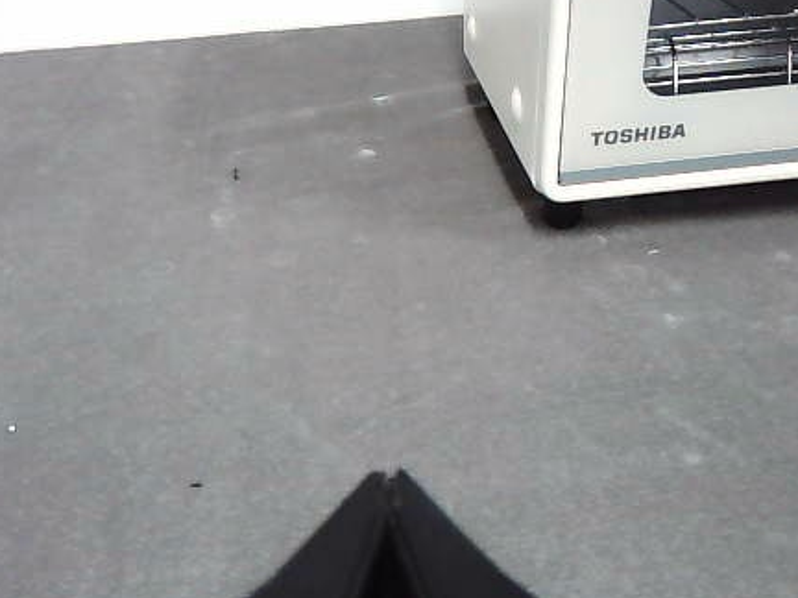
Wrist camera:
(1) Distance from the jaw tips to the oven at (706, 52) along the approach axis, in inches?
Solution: 10.0 in
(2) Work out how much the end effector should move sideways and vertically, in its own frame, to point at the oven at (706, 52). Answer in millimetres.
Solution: 128 mm right and 57 mm up
